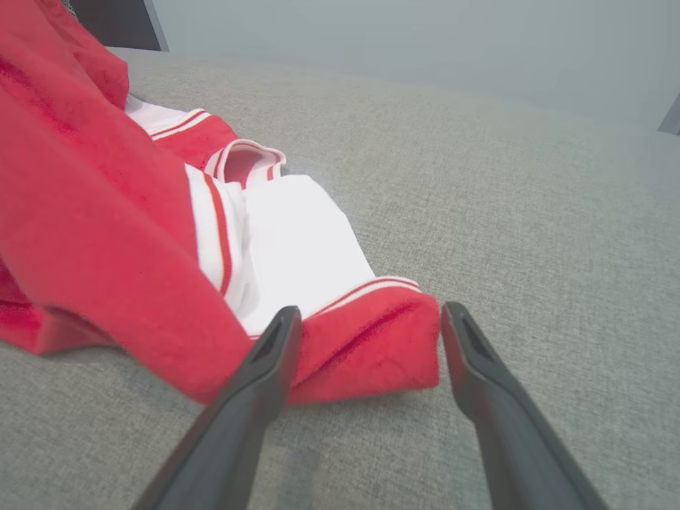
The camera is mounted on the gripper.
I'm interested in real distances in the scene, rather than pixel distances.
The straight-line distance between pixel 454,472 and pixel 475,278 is 3.2 inches.
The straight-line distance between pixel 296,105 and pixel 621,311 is 10.2 inches.
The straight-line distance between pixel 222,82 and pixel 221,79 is 0.4 inches.
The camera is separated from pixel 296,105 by 11.3 inches.
